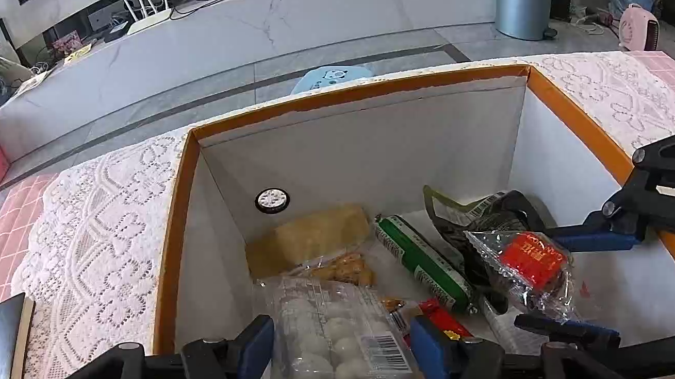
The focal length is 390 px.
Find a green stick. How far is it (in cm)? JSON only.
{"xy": [418, 261], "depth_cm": 23.0}
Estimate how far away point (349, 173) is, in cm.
24.3
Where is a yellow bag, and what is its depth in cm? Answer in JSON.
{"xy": [309, 239], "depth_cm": 25.1}
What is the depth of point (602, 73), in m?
0.402
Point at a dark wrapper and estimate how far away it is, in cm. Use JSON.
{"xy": [489, 210], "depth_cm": 23.5}
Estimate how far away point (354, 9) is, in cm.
134.5
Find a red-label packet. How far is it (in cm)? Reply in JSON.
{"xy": [530, 265], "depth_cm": 15.4}
